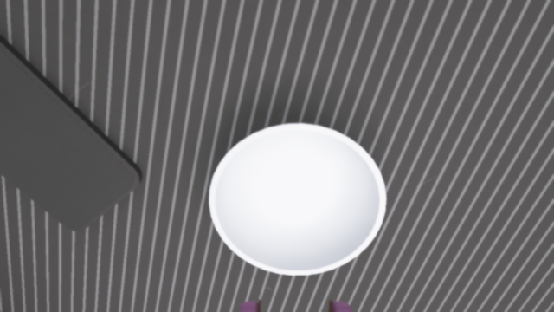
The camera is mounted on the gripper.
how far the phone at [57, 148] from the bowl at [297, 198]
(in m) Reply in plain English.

Going straight from the phone at [57, 148] to the bowl at [297, 198] covers 0.143 m.

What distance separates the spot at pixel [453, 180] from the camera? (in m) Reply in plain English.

In camera coordinates, the spot at pixel [453, 180] has a depth of 0.218 m.

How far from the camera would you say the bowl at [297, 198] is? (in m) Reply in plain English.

The bowl at [297, 198] appears at a camera distance of 0.223 m.

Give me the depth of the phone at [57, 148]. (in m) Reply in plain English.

The estimated depth of the phone at [57, 148] from the camera is 0.210 m.

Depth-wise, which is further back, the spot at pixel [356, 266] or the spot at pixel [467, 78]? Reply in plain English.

Comparing the spot at pixel [467, 78] and the spot at pixel [356, 266], the more distant object is the spot at pixel [356, 266].

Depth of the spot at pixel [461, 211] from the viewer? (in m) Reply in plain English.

The spot at pixel [461, 211] sits 0.226 m from the camera.

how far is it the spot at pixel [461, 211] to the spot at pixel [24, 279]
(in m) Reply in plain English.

The Euclidean distance from the spot at pixel [461, 211] to the spot at pixel [24, 279] measures 0.306 m.

